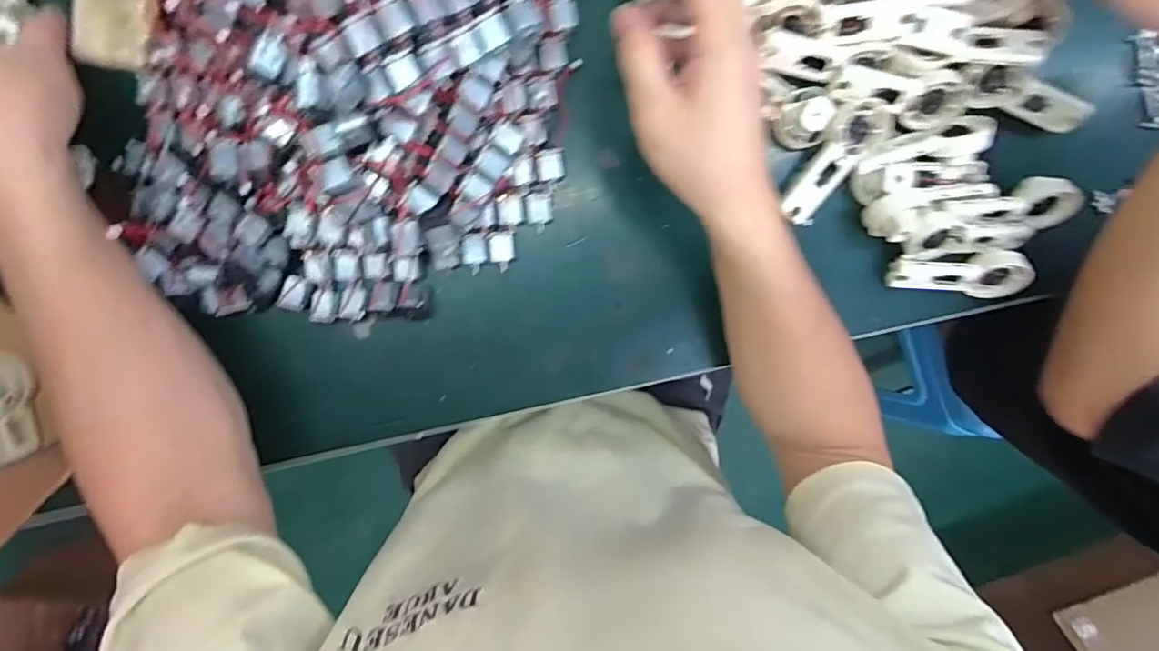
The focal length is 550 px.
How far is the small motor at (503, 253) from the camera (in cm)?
39.2
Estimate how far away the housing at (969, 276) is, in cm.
40.8
